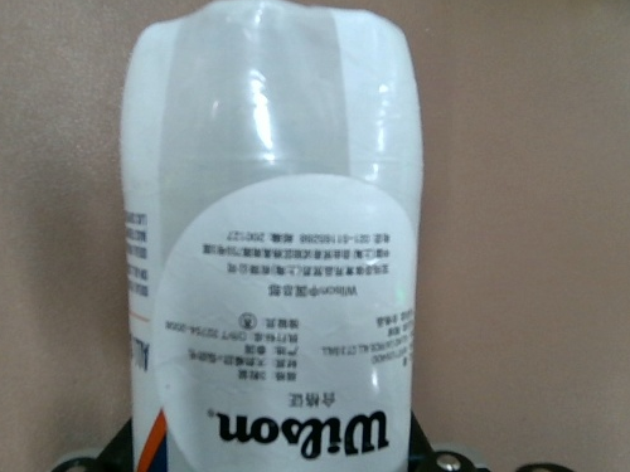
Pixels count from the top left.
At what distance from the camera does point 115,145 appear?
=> Approximately 14.6 cm.
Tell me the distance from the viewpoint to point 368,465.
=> Approximately 10.0 cm.
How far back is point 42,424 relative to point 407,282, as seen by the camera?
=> Approximately 4.4 cm.
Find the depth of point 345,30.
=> Approximately 9.6 cm.
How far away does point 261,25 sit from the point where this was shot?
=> Approximately 9.3 cm.
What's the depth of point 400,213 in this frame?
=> Approximately 10.1 cm.
